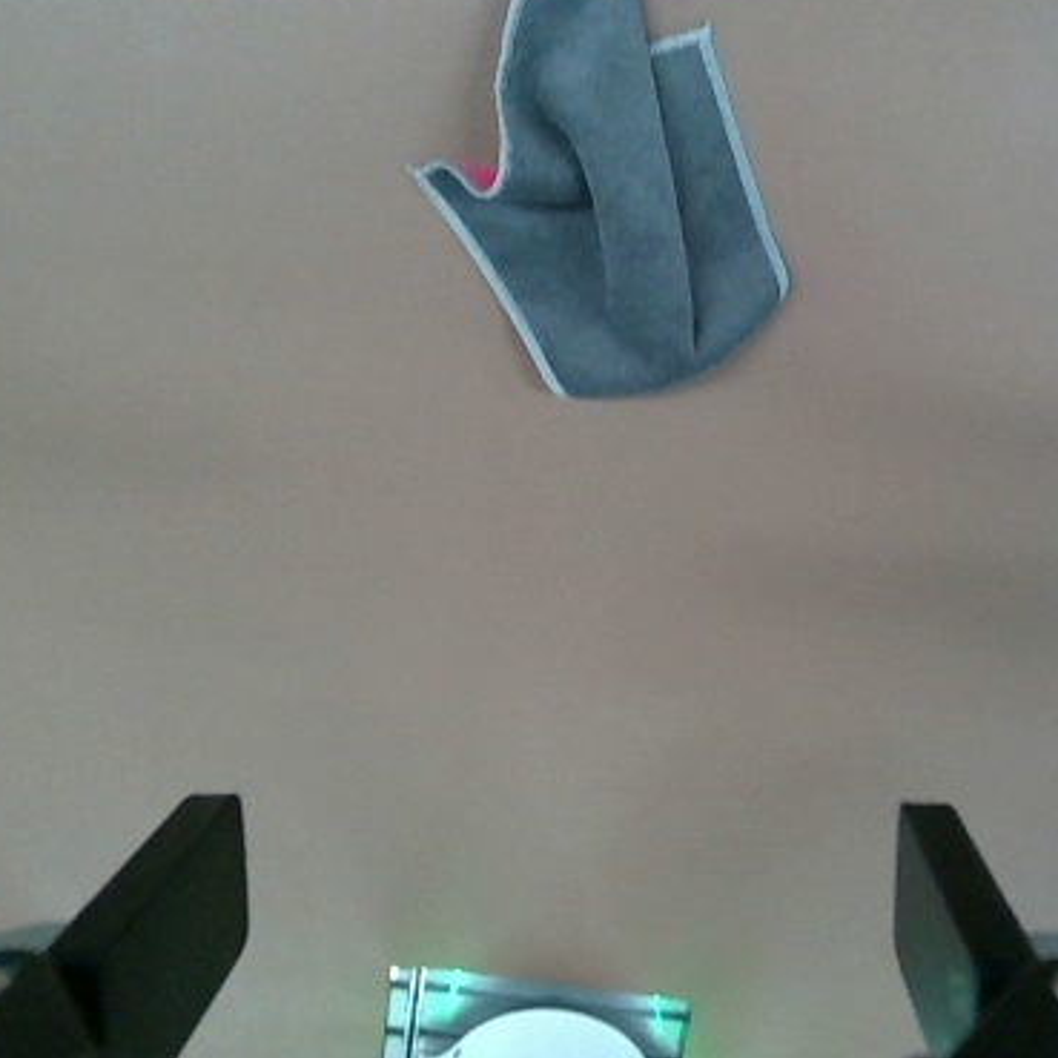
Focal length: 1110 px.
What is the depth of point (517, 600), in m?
0.643
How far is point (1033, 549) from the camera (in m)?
0.638
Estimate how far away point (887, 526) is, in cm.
63.2
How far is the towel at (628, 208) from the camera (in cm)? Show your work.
Physical span ≈ 20.3 cm
Edges: (508, 16), (723, 359)
Span in pixels = √((723 − 508)² + (359 − 16)²) = 405 px
Distance from the camera = focal length × physical span / span in pixels = 1110 × 20.3 / 405 = 55.6 cm
